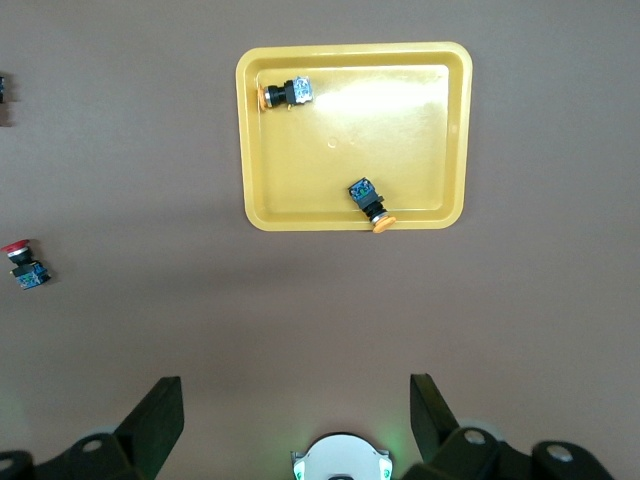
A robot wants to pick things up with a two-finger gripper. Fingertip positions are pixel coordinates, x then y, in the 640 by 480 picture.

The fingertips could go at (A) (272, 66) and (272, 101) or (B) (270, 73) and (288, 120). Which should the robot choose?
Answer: B

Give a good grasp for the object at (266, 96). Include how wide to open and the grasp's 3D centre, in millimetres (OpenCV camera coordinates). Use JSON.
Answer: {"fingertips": [[281, 76], [289, 113]], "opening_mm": 53, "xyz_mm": [-54, -215, 568]}

